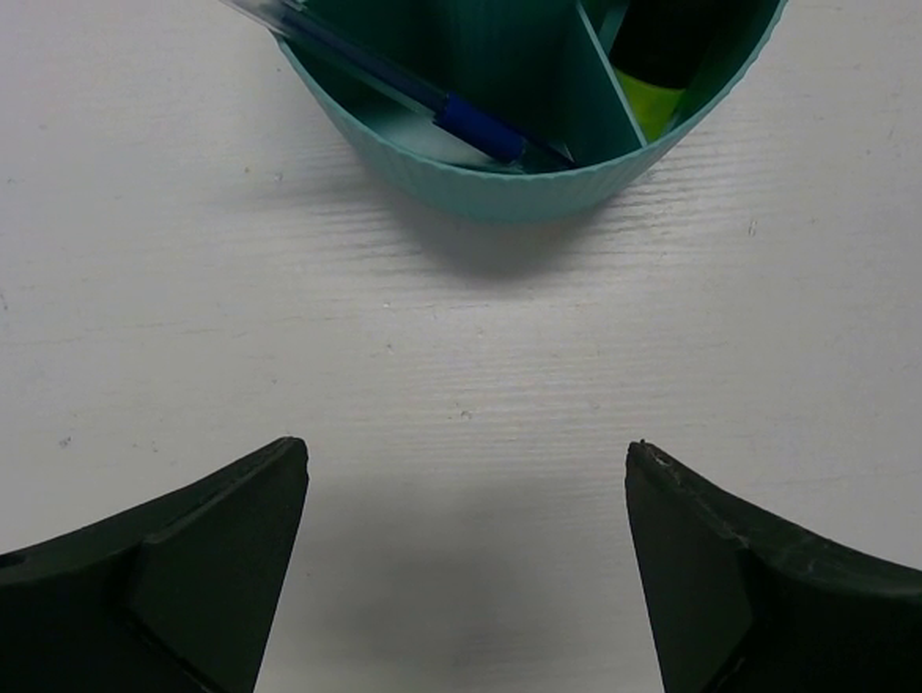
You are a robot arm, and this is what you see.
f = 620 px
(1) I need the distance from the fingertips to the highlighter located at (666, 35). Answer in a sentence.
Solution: The highlighter located at (666, 35) is 140 millimeters away.
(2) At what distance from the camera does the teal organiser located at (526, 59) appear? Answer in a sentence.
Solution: I'd say 181 millimeters.
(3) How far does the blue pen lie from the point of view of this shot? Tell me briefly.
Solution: About 188 millimeters from the camera.
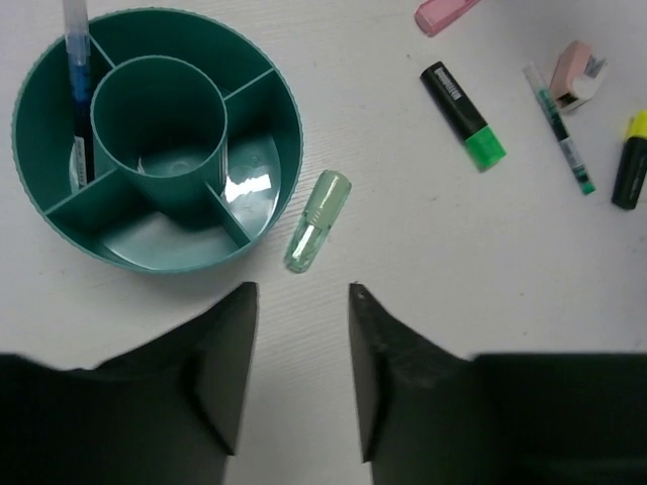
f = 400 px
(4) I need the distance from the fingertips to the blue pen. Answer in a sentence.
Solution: The blue pen is 178 millimeters away.
